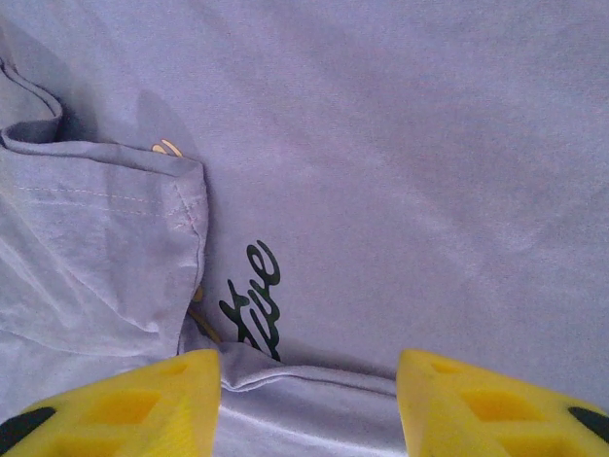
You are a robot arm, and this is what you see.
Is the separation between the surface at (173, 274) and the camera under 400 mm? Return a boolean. True
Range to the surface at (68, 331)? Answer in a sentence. The camera is 240 mm from the surface at (68, 331).
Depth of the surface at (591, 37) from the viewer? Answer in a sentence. It's roughly 106 mm from the lens.
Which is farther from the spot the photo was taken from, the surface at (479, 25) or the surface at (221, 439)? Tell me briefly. Farther: the surface at (221, 439)
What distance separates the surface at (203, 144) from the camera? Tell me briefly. 168 mm or so.
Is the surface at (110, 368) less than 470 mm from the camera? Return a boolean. True
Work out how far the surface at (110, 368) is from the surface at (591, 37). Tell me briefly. About 274 mm, straight-line.
